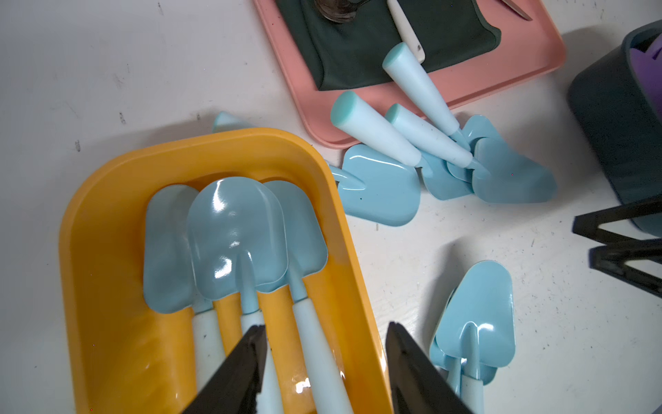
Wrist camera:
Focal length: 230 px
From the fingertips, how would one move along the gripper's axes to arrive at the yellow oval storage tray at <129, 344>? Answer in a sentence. Move the gripper 13.0cm to the left, 6.0cm down and 3.5cm forward.
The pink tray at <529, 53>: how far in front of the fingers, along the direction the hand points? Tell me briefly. Around 30.6cm to go.
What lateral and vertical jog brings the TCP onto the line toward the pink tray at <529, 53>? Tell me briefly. 27.8cm to the right and 11.4cm up.
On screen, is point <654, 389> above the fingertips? No.
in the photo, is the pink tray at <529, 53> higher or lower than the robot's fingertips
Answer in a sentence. The pink tray at <529, 53> is higher in the photo.
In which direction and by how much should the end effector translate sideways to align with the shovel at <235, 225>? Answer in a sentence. It comes to 6.8cm to the left.
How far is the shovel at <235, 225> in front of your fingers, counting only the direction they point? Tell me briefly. Roughly 8.4cm ahead of the tips.
